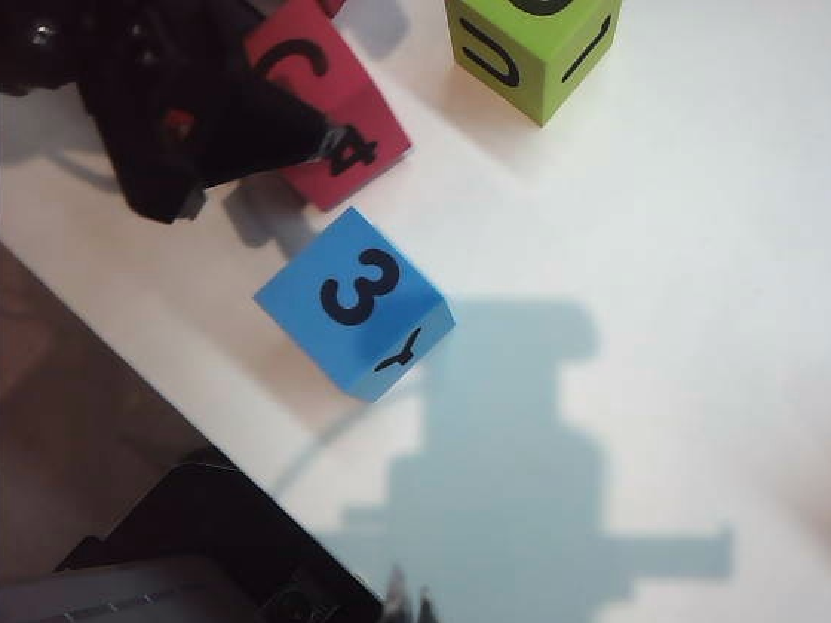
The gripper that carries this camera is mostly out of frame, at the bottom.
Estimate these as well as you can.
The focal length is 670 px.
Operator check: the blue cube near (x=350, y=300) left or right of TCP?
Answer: Left
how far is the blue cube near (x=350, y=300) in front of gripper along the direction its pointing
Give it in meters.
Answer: 0.156 meters
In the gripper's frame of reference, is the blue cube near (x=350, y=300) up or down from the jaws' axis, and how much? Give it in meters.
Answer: 0.030 meters down
